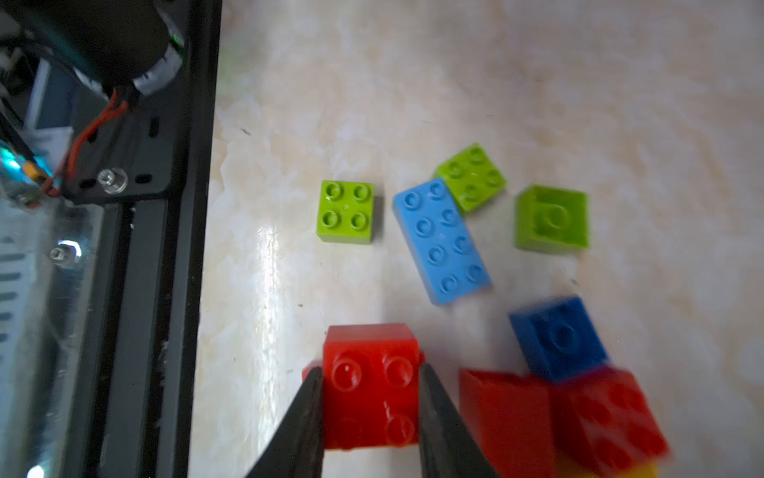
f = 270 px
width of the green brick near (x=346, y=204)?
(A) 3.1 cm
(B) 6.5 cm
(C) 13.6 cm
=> (A) 3.1 cm
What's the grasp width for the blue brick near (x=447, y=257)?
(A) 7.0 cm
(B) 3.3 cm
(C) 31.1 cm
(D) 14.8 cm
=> (B) 3.3 cm
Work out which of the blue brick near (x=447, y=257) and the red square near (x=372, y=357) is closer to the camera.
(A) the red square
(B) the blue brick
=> (A) the red square
